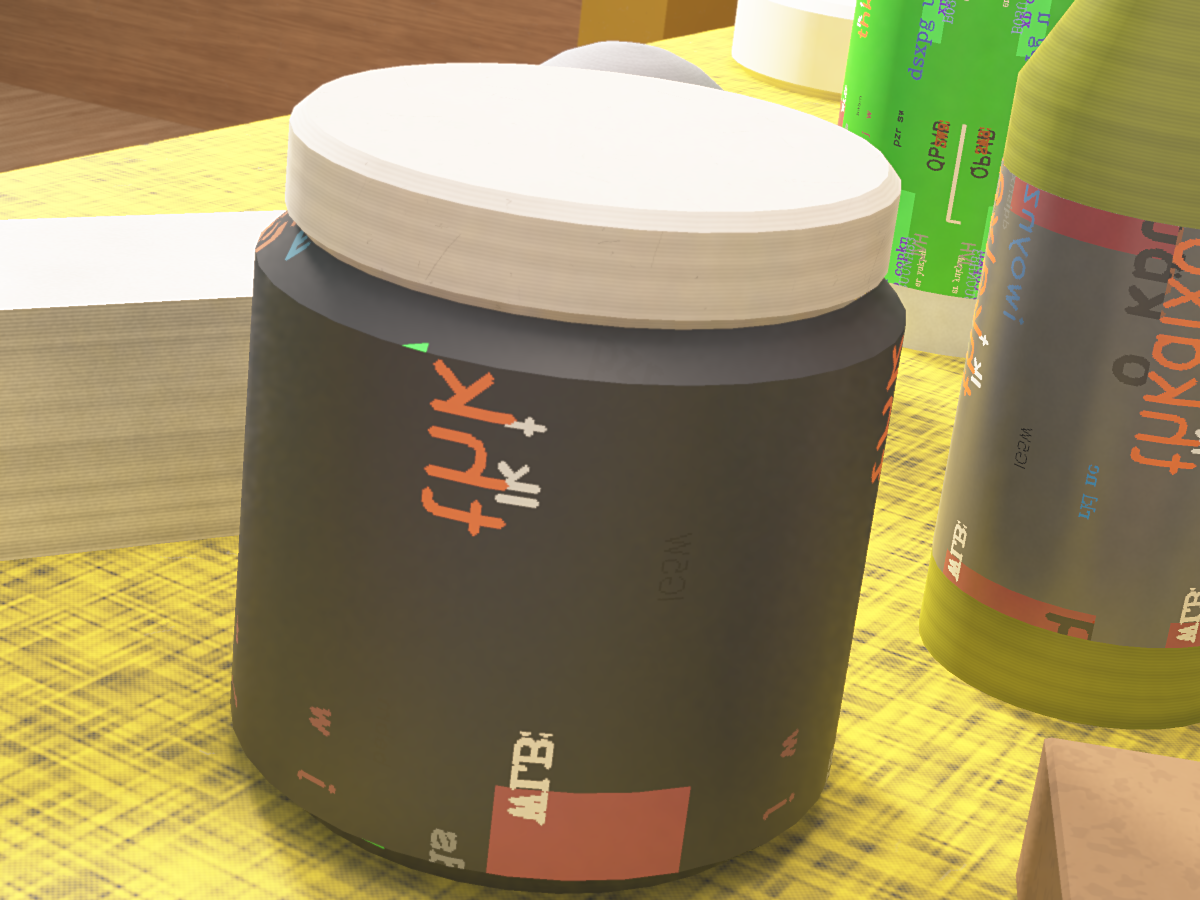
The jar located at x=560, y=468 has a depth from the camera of 26.3 cm.
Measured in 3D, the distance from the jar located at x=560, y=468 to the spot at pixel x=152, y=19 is 413.2 cm.
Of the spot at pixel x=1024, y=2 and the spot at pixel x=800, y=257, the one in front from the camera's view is the spot at pixel x=800, y=257.
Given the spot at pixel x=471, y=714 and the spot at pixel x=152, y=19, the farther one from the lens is the spot at pixel x=152, y=19.
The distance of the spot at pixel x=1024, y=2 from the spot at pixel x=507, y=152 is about 25.7 cm.
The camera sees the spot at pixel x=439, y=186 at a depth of 26.0 cm.
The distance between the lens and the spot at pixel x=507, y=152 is 27.6 cm.
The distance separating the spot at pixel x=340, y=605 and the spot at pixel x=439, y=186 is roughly 5.7 cm.
